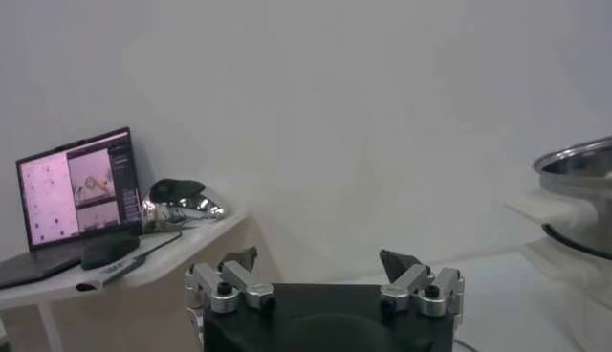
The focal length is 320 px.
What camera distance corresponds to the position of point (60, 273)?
533 mm

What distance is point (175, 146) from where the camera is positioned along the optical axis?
0.79 m

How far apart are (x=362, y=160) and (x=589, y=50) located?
0.46m

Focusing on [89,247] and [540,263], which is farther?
[89,247]

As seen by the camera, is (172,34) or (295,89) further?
(172,34)

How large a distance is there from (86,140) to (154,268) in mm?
596

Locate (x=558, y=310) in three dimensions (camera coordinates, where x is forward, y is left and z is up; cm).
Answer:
(43.0, -34.8, -17.7)

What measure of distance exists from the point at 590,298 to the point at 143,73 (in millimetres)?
922

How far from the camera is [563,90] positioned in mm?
590

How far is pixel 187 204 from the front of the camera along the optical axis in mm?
706

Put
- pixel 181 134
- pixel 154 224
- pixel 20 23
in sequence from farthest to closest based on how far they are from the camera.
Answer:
pixel 20 23 > pixel 181 134 > pixel 154 224

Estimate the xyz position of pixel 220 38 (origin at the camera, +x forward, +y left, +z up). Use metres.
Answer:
(0.732, 0.200, 0.332)

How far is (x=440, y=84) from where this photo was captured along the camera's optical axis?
635 millimetres

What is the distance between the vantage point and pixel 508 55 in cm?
60.4

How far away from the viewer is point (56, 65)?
846 millimetres

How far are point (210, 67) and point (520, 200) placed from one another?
26.62 inches

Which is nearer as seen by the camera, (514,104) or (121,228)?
(514,104)

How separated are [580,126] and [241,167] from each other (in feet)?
2.28

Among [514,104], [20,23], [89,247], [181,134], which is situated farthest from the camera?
[20,23]

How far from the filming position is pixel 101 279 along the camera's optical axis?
380mm

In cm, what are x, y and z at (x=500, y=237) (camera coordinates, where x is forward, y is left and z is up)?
(63.7, -39.5, -11.5)

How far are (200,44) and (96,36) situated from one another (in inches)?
11.99

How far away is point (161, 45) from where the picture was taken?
76.9 centimetres
